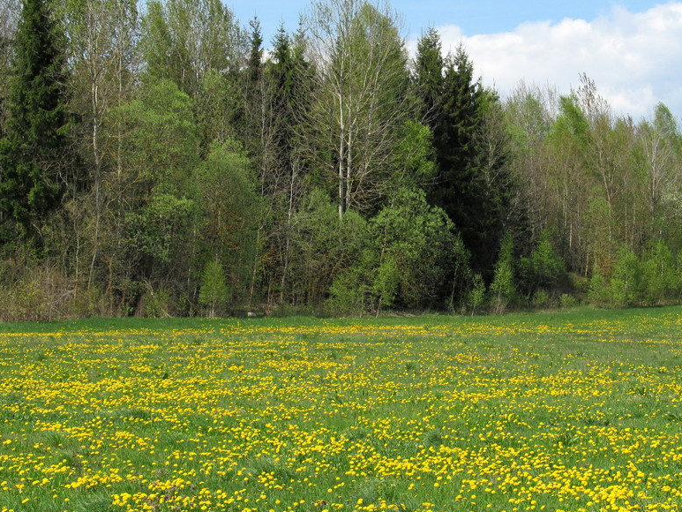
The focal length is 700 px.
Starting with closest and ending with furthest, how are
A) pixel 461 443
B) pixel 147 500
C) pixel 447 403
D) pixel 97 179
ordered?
pixel 147 500 → pixel 461 443 → pixel 447 403 → pixel 97 179

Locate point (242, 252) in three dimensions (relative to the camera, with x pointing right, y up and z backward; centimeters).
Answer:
(-619, 26, -4450)

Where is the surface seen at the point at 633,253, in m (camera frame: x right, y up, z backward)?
(25.40, 0.20, -59.54)

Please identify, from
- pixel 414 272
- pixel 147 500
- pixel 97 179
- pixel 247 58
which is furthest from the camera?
pixel 247 58

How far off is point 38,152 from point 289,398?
30.6m

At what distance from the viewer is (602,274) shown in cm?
6172

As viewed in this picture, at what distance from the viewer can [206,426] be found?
13.2 metres

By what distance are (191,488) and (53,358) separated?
15546 millimetres

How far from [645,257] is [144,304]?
46.1 m

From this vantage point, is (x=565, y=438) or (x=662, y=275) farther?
(x=662, y=275)

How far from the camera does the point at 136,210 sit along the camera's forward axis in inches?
1670

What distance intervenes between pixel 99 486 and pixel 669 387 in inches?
556

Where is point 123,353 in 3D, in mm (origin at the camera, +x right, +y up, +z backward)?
(-7378, -3307, -24268)

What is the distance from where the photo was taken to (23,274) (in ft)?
127

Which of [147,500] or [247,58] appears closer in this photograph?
[147,500]

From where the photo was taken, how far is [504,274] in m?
52.4

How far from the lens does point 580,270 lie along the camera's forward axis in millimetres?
69596

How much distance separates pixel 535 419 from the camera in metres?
13.8

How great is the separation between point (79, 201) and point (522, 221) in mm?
36920

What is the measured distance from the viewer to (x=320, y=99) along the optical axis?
5180 centimetres

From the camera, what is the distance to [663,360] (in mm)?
22679

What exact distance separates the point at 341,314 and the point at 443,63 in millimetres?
23204

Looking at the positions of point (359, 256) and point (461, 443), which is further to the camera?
point (359, 256)
